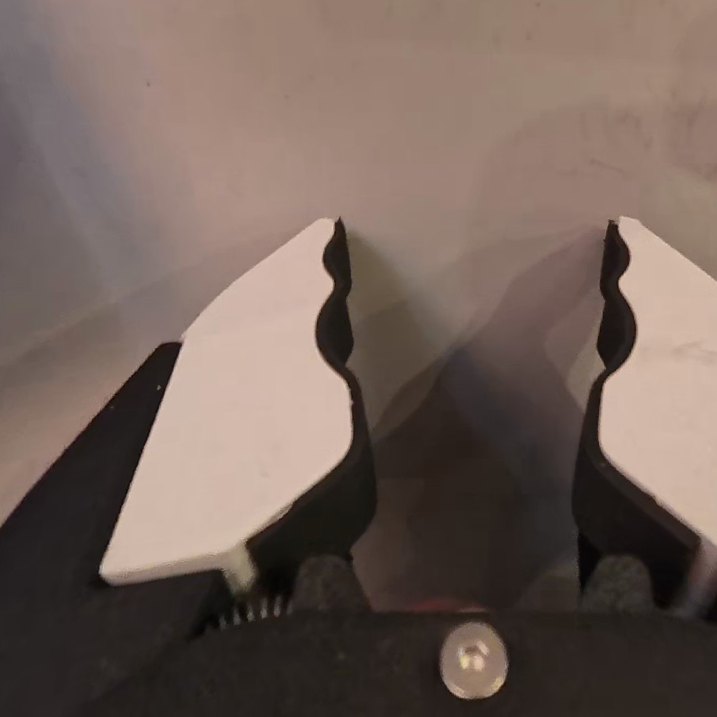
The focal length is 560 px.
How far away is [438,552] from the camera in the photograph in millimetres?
141

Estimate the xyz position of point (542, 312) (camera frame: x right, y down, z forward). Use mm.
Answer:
(47, -12, 135)

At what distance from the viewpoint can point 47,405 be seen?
0.530 ft

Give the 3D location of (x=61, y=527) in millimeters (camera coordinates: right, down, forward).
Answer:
(-31, 17, 76)

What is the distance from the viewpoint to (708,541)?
59mm

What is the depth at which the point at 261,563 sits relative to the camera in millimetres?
71

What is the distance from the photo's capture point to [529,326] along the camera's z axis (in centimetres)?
13.5

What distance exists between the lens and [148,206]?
0.514 ft

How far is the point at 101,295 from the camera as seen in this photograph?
15.9 cm

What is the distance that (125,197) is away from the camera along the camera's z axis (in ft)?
0.518

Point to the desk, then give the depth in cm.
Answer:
(460,70), 13.8 cm
